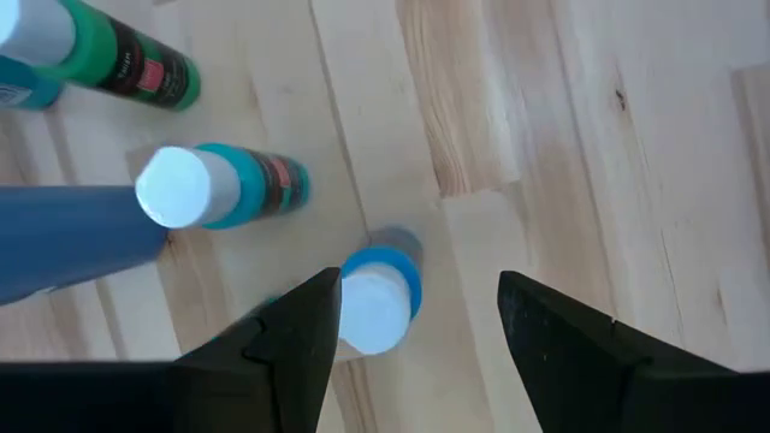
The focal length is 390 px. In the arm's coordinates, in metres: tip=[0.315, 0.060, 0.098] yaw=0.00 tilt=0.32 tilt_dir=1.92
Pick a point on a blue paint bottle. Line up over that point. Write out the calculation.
Blue paint bottle: at (375, 301)
Where the gripper would land: (426, 239)
Gap right in the picture ≈ -0.015 m
Gap up in the picture ≈ -0.008 m
Picture right, in the arm's axes = (cos(yaw), sin(yaw)) = (cos(0.00), sin(0.00)) = (1.000, 0.000)
Picture up, in the arm's axes = (-sin(yaw), cos(yaw)) = (0.000, 1.000)
Move = gap right · picture right + gap up · picture up = -0.015 · (1.000, 0.000) + (-0.008) · (0.000, 1.000) = (-0.015, -0.008) m
Target = tip + move = (0.315, 0.060) + (-0.015, -0.008) = (0.300, 0.052) m
Length of the move = √((-0.015)² + (-0.008)²) = 0.017 m
Already lined up (within 0.02 m)? 0.017 < 0.02, so yes
